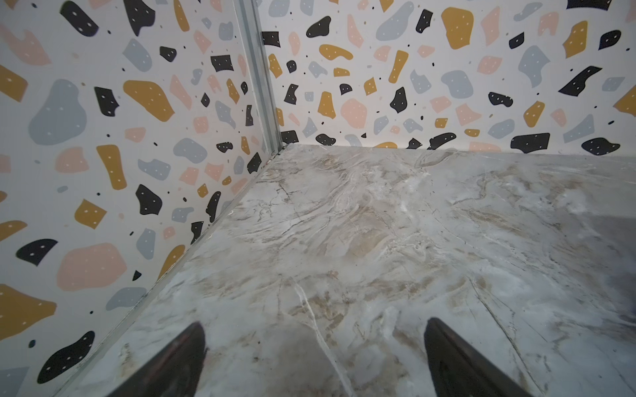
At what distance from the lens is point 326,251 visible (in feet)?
0.902

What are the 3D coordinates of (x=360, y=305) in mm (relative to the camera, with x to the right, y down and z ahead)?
(45, 89, 219)

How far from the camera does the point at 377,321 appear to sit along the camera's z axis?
206 mm

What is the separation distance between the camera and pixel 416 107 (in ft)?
1.454

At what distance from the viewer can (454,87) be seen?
1.337 feet

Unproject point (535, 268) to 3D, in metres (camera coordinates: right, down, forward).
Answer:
(0.228, 0.057, 0.229)

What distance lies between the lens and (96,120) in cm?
24.6

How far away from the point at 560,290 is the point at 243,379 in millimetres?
298

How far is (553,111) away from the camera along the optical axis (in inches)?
15.09

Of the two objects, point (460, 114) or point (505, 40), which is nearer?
point (505, 40)

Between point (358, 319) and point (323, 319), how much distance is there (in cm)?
3.3

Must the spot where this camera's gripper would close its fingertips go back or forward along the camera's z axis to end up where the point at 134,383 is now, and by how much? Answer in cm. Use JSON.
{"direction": "back", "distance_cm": 3.0}

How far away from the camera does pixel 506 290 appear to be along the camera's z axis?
214mm

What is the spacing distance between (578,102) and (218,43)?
612 millimetres

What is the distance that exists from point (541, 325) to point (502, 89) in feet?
1.229

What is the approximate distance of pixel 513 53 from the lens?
0.359 m

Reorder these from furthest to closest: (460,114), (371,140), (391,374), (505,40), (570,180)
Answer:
1. (371,140)
2. (460,114)
3. (505,40)
4. (570,180)
5. (391,374)

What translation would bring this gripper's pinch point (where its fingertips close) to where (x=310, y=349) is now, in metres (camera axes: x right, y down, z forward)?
(-0.003, 0.064, 0.101)

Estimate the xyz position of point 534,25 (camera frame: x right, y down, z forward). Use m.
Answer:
(0.332, -0.259, 0.336)

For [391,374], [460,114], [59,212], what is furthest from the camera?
[460,114]

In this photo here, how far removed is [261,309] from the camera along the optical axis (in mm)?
228

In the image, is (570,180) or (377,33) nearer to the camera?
(570,180)

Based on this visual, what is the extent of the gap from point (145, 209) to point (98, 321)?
0.133 meters

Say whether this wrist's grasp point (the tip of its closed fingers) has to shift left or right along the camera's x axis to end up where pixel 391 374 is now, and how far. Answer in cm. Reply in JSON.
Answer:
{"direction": "right", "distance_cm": 6.1}

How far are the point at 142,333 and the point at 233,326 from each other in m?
0.093

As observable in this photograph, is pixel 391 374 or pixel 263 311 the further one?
pixel 263 311

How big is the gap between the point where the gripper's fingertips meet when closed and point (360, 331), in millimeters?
127
